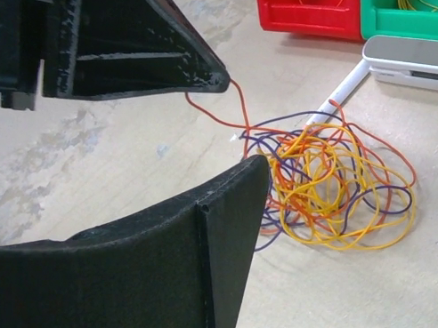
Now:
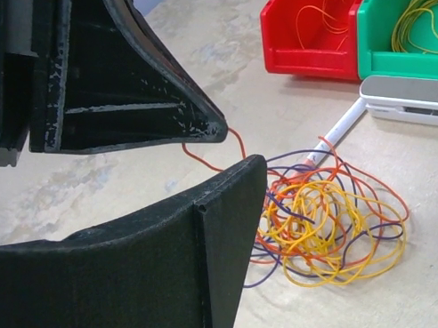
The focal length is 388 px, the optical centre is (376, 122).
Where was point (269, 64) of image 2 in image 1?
[264, 20]
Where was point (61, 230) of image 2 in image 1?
[53, 195]
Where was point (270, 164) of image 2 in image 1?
[269, 127]
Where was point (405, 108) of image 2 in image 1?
[412, 73]
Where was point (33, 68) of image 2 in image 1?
moved
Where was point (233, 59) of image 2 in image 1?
[226, 13]
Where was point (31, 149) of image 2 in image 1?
moved
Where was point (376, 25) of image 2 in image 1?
out of view
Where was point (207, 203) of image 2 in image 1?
on the gripper
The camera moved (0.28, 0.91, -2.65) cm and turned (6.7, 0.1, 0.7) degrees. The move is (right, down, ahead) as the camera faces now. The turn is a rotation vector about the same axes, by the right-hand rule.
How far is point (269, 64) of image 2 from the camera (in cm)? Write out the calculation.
Same point in image 1: (264, 20)
Lens distortion: small
Corrected for the turn = (264, 20) rotated by (-6.7, -0.1, -0.7) degrees = (265, 69)
Disparity in y = 69 - 64 = 5 px, too small to triangulate
Depth ≈ 43.9 cm
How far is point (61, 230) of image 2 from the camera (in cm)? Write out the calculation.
Same point in image 1: (53, 195)
Lens distortion: too large to triangulate
Depth ≈ 42.7 cm
